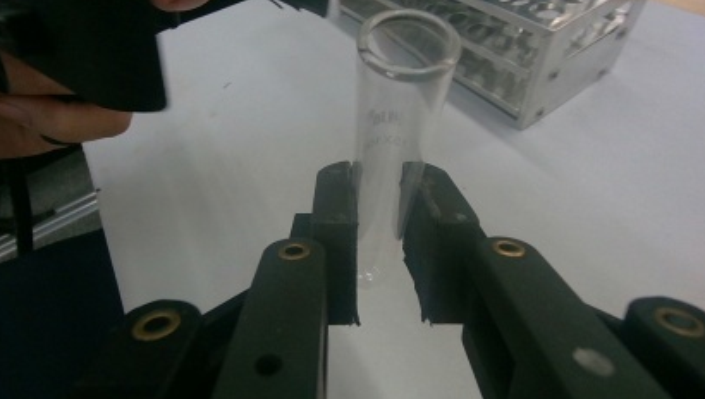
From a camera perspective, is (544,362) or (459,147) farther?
(459,147)

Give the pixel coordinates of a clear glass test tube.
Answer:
(392,153)

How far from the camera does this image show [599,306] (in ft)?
0.606

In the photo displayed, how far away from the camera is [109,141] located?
31.2 cm

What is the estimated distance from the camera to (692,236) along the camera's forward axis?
20.1 cm

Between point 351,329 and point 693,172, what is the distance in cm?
22.6

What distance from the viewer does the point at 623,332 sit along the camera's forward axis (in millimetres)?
62

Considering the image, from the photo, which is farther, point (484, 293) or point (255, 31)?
point (255, 31)

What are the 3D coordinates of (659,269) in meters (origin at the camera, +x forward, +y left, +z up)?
(0.192, -0.159, -0.036)

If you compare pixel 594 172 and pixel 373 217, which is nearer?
pixel 373 217

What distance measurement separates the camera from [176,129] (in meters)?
0.310

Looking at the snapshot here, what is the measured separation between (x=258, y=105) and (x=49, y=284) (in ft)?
0.684

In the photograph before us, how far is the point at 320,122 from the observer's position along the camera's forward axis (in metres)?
0.293

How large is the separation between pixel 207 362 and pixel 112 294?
25.2 cm

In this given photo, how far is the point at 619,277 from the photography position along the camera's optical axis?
0.193 metres

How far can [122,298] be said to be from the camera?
221 millimetres

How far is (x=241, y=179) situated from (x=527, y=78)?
203mm

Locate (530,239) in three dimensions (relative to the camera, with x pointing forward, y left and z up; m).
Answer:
(0.212, -0.101, -0.023)
